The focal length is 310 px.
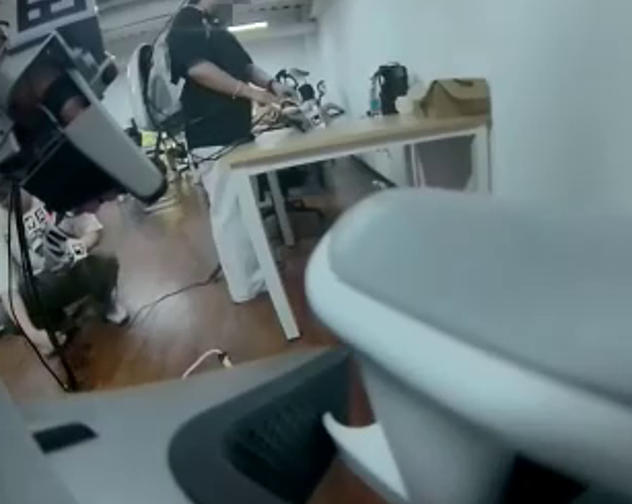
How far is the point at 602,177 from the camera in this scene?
0.392m

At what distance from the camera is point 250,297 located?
168.1 centimetres

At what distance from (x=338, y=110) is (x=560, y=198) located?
1.265m

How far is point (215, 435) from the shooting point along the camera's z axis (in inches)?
2.92

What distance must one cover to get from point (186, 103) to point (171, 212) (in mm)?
2793

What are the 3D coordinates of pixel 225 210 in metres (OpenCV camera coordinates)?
(-0.421, -0.181, 1.477)

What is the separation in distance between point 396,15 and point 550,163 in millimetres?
1683

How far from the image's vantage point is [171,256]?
8.258ft

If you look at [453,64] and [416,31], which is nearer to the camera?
[453,64]

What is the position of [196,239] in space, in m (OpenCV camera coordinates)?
(-1.020, -0.086, 2.746)

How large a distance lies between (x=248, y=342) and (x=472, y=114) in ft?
4.324

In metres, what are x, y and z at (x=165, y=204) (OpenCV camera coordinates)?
(-2.040, -0.572, 4.232)

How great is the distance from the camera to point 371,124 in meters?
1.239

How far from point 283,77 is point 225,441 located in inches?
96.11

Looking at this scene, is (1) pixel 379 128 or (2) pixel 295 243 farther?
(2) pixel 295 243

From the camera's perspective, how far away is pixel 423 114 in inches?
44.37

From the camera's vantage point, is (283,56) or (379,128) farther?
(283,56)

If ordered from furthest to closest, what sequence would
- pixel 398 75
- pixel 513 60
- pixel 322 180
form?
pixel 322 180 > pixel 398 75 > pixel 513 60

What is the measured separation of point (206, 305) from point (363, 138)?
1.246 metres

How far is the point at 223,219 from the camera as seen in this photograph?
149.0 centimetres

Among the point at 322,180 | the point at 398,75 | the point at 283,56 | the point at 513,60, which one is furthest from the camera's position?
the point at 283,56

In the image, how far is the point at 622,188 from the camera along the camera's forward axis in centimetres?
35.5

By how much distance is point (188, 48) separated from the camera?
3.735 ft
